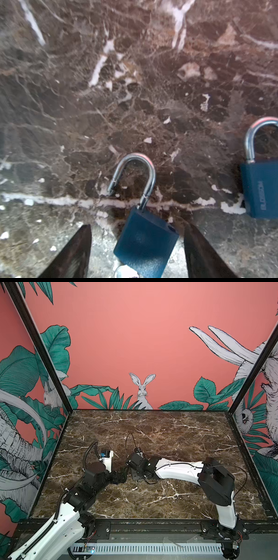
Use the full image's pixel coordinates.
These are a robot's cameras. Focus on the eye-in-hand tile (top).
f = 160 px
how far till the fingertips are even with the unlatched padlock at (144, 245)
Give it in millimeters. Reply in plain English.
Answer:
To be level with the unlatched padlock at (144, 245), the gripper must still advance 6 mm.
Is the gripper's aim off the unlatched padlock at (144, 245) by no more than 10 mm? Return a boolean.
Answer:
false
